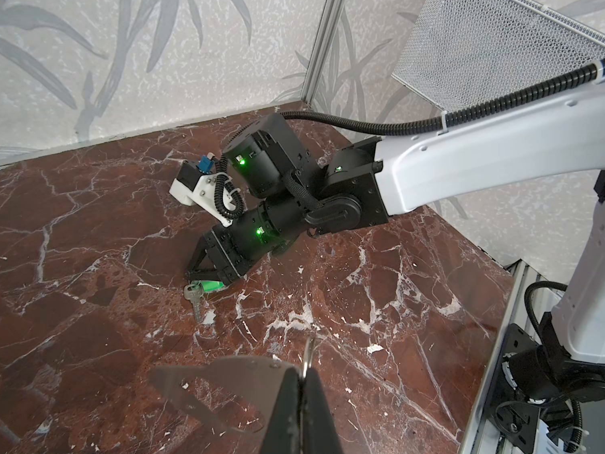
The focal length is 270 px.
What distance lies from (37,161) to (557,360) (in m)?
0.795

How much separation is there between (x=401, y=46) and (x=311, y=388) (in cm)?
77.5

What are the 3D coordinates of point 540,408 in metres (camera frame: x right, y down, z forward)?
(0.368, 0.263, 0.416)

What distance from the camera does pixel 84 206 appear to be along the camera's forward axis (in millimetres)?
405

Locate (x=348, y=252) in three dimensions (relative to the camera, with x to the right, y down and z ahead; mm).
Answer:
(87, 46, 506)

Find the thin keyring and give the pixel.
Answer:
[309, 349]

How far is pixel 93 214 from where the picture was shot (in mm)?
402

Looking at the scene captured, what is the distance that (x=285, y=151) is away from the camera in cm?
26.4

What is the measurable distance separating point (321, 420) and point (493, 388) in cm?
49.0

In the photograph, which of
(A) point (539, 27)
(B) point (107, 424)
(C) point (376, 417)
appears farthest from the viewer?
(A) point (539, 27)

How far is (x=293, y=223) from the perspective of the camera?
306 mm

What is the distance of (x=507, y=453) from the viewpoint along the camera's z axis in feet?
1.216

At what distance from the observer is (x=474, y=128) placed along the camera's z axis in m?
0.213

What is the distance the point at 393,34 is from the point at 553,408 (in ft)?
2.505

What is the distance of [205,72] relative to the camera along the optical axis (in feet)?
1.958

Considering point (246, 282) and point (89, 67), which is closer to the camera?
point (246, 282)

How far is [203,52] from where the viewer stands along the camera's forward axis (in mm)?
567

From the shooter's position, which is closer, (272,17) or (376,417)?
(376,417)
